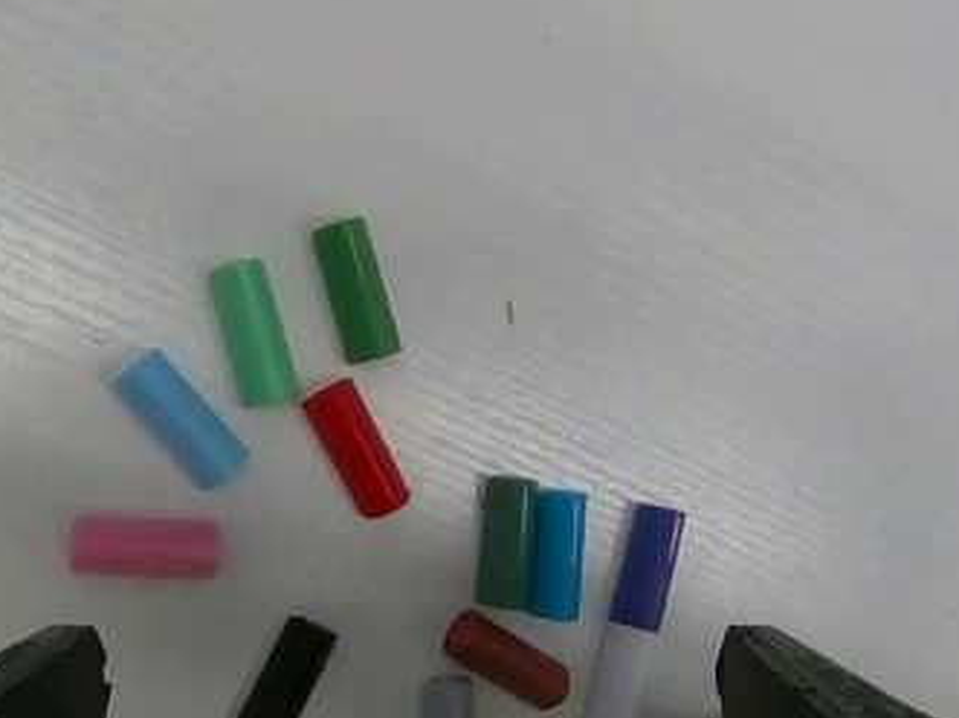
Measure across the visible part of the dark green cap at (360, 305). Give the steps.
Real span: about 2.9 cm
Endpoints: (337, 224), (376, 358)
Apparent span = sqrt((376 - 337)^2 + (358 - 224)^2) = 140 px
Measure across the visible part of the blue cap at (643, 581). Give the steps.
Real span: about 3.0 cm
Endpoints: (633, 628), (660, 506)
Apparent span = sqrt((660 - 633)^2 + (628 - 506)^2) = 125 px
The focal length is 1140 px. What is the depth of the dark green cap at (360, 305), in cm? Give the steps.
Depth = focal length * real span / apparent span = 1140 * 2.9 / 140 = 23.6 cm
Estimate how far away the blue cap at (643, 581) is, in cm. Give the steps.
Depth = focal length * real span / apparent span = 1140 * 3.0 / 125 = 27.4 cm
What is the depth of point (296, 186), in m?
0.243
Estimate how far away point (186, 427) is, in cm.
23.3
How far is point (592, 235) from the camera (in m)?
0.265
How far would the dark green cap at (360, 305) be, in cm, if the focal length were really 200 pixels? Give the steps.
Depth = focal length * real span / apparent span = 200 * 2.9 / 140 = 4.1 cm
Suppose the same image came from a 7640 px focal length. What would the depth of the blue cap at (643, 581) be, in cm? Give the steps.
Depth = focal length * real span / apparent span = 7640 * 3.0 / 125 = 183.4 cm
